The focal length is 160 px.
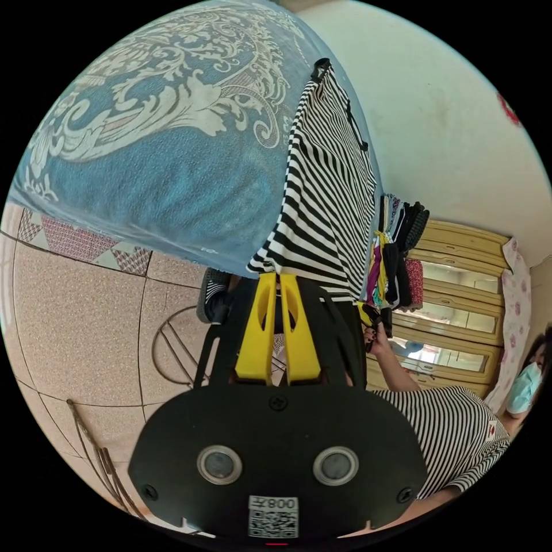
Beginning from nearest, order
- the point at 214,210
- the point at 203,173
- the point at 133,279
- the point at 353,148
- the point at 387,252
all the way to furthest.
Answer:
the point at 203,173
the point at 214,210
the point at 353,148
the point at 133,279
the point at 387,252

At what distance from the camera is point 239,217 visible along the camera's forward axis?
0.122m

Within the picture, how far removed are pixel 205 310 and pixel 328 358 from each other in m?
0.496

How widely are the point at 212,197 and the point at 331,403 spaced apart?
13.3 centimetres

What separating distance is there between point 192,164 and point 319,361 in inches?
5.21

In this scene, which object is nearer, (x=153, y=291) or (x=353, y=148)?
(x=353, y=148)

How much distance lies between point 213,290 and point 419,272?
121.9 cm

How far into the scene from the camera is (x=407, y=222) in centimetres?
83.0

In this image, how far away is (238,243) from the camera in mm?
149

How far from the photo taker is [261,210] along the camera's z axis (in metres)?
0.132

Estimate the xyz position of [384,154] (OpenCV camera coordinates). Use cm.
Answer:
(67.2, -80.1, 69.0)

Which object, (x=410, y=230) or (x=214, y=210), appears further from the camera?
(x=410, y=230)

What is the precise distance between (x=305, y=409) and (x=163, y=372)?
0.778m

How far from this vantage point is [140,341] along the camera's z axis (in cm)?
45.0

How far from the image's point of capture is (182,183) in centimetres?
8.1

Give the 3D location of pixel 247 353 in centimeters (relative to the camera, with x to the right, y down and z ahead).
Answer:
(-1.4, 3.3, 6.9)

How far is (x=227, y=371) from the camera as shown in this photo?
6.1 centimetres

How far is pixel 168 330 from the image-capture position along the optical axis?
534 millimetres

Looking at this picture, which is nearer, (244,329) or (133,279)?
(244,329)

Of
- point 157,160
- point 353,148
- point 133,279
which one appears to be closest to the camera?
point 157,160

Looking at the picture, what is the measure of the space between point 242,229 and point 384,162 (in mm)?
1213

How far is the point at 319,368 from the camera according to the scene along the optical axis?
0.063 meters

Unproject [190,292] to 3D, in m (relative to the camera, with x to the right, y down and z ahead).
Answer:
(-0.362, 0.048, 0.603)
